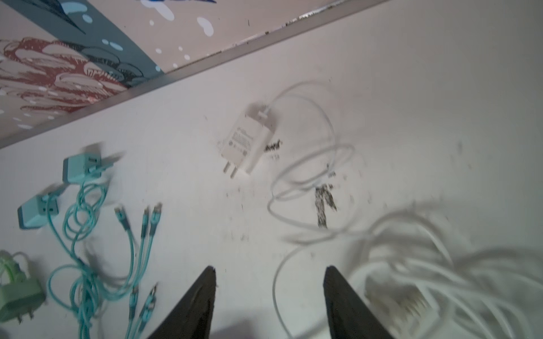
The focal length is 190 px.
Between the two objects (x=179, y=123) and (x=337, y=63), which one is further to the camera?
(x=179, y=123)

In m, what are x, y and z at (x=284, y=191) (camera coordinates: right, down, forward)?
(0.018, 0.029, 0.236)

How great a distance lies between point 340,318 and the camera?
7.4cm

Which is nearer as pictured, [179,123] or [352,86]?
[352,86]

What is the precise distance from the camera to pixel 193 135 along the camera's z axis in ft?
0.93

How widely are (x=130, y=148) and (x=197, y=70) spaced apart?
0.16 metres

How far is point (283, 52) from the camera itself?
26.8 centimetres

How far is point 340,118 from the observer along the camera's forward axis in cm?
23.3

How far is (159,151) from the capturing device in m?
0.30

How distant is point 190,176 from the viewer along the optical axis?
10.81 inches

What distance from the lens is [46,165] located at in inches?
14.15

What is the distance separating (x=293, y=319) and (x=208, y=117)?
0.27m

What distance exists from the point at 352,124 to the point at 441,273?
162mm

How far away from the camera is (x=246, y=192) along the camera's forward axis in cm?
24.9

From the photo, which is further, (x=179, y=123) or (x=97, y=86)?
(x=97, y=86)

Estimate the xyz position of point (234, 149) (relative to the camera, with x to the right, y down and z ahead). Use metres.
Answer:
(-0.045, -0.020, 0.235)

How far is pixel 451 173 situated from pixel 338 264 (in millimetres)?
147
